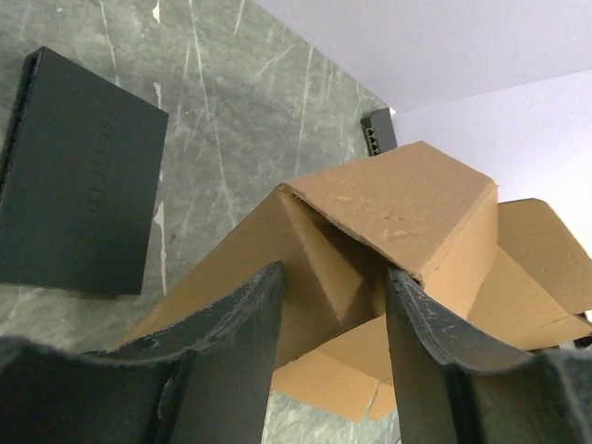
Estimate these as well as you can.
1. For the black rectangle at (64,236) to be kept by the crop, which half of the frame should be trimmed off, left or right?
Right
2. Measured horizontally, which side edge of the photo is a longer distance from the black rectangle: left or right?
Right
